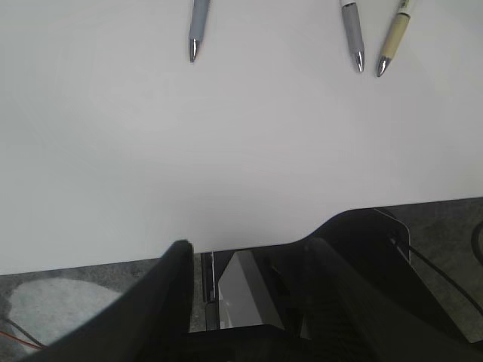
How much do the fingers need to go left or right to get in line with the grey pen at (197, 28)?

left 1.5 inches

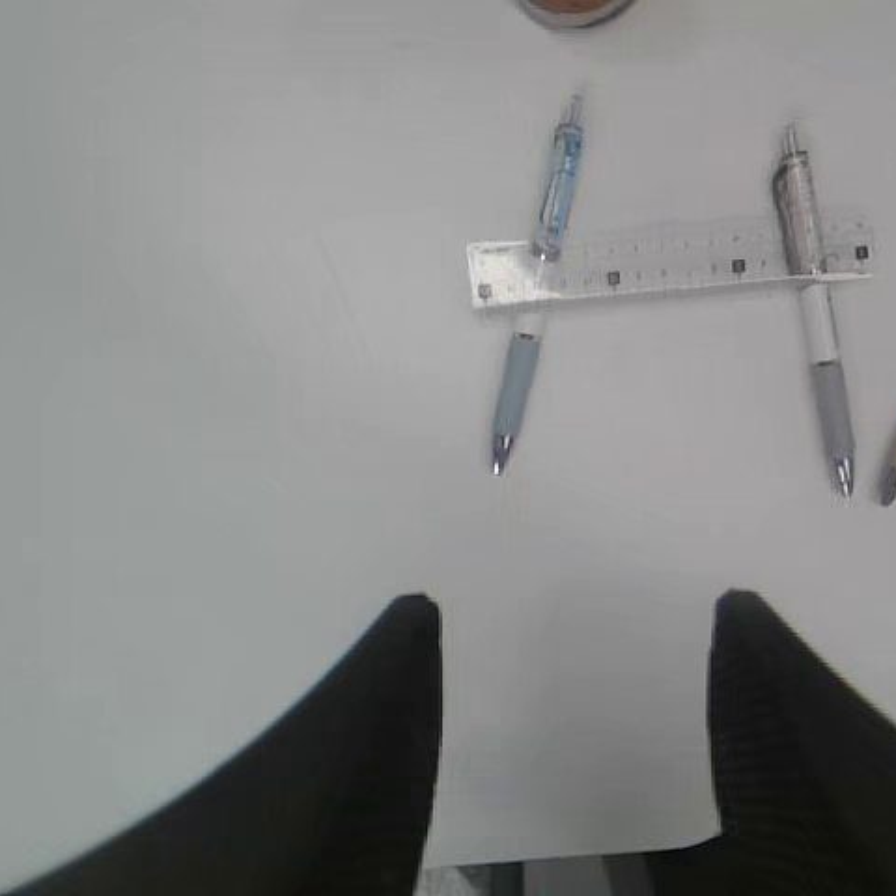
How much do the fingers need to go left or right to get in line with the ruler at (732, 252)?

right 2.5 inches

